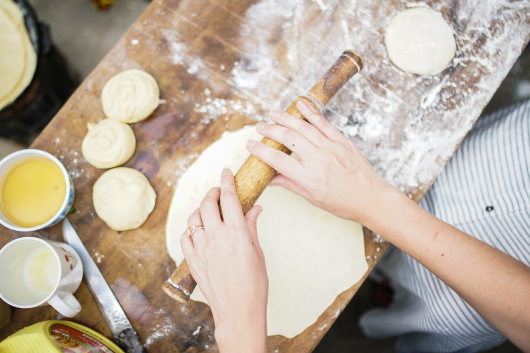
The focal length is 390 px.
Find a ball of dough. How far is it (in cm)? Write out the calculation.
Position in the image: (420, 41)
Opposite edges: (389, 24), (452, 59)
Size in pixels = √((452 − 389)² + (59 − 24)²) = 72 px
Real size ≈ 9.8 cm
Distance from the camera = focal length × real size ÷ size in pixels = 390 × 9.8 ÷ 72 = 53.1 cm
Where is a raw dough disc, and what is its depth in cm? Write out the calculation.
Position in the image: (283, 241)
Opposite edges: (193, 164), (339, 293)
Size in pixels = √((339 − 193)² + (293 − 164)²) = 195 px
Real size ≈ 25.2 cm
Distance from the camera = focal length × real size ÷ size in pixels = 390 × 25.2 ÷ 195 = 50.4 cm
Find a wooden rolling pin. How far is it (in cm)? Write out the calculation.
Position in the image: (262, 170)
Opposite edges: (170, 295), (353, 52)
Size in pixels = √((353 − 170)² + (295 − 52)²) = 304 px
Real size ≈ 33.6 cm
Distance from the camera = focal length × real size ÷ size in pixels = 390 × 33.6 ÷ 304 = 43.1 cm
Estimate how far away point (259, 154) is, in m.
0.429
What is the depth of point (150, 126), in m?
0.528
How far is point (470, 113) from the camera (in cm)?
52.8
